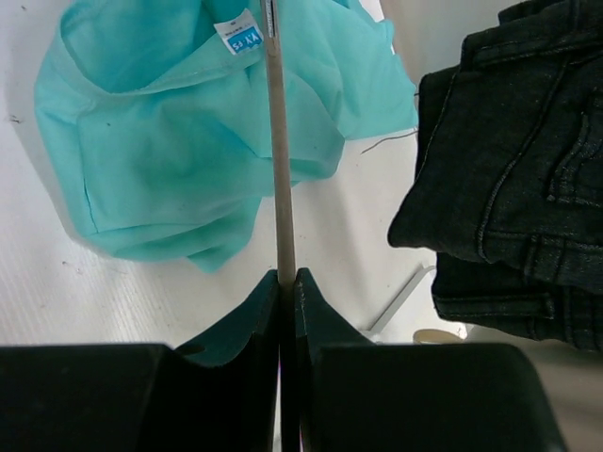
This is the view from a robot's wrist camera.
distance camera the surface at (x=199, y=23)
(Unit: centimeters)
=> Looks like 31.3 centimeters.
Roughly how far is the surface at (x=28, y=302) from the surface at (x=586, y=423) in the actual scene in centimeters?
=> Around 34.7 centimeters, point to point.
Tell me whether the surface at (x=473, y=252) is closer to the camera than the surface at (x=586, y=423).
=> yes
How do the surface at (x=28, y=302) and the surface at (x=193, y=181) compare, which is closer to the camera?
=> The surface at (x=28, y=302) sits closer.
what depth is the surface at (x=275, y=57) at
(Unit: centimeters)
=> It's roughly 15.7 centimeters from the lens.
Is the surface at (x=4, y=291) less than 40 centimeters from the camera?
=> yes
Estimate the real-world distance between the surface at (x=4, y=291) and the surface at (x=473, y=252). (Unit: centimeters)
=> They're about 29.6 centimeters apart.
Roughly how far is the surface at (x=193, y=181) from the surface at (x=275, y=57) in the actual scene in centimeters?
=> I'd say 18.7 centimeters.
